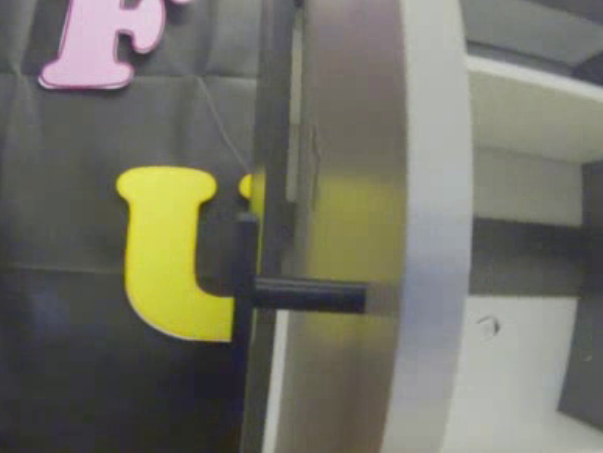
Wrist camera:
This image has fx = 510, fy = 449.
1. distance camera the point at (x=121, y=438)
0.417 m, roughly.
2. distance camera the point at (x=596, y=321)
0.355 m, roughly.
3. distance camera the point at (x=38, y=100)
0.425 m, roughly.
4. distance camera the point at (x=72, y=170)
0.427 m, roughly.
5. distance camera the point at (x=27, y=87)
0.424 m, roughly.
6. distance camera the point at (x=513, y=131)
0.319 m, roughly.
